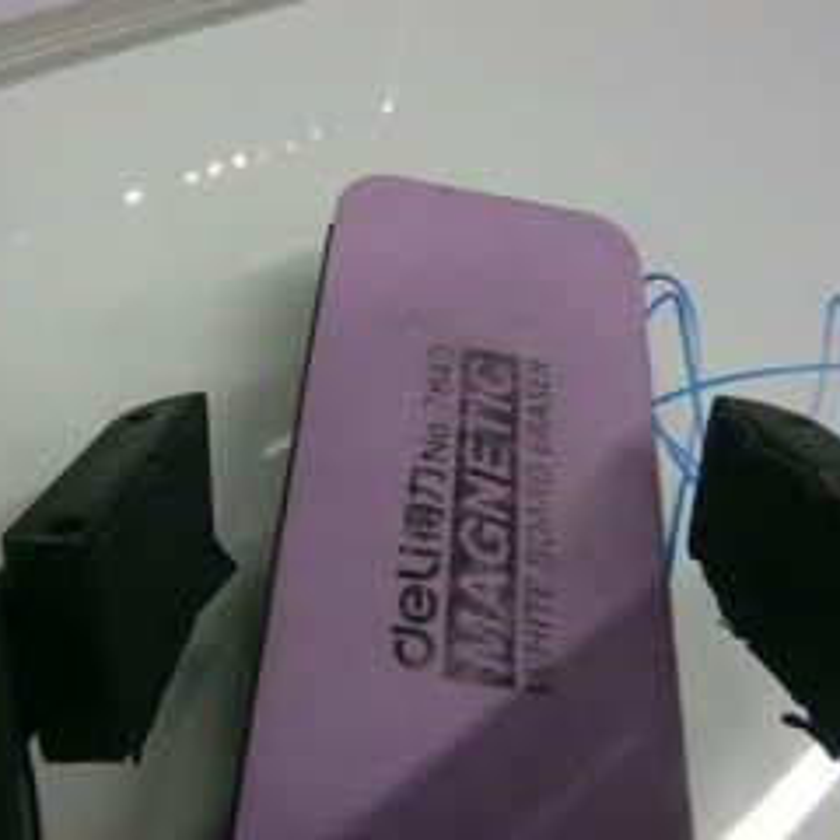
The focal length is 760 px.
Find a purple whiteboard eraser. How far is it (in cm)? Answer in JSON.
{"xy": [463, 715], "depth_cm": 7.9}
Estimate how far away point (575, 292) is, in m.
0.105
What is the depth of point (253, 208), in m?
0.152
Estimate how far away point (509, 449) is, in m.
0.093
